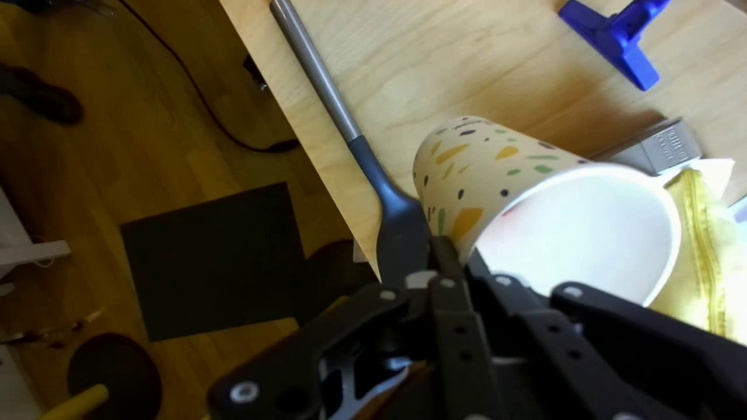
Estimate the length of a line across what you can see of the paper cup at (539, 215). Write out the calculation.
Physical size ≈ 12.0 cm
Edges: (413, 173), (674, 260)
Size in the image = √((674 - 413)² + (260 - 173)²) = 275 px
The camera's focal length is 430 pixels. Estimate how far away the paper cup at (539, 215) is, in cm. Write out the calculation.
Depth = focal length × physical size / size in the image = 430 × 12.0 / 275 = 18.8 cm
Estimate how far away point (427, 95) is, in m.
0.399
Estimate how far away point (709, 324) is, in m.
0.305
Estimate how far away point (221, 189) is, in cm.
127.9
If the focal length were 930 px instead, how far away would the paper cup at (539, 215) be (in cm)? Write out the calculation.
Depth = focal length × physical size / size in the image = 930 × 12.0 / 275 = 40.6 cm
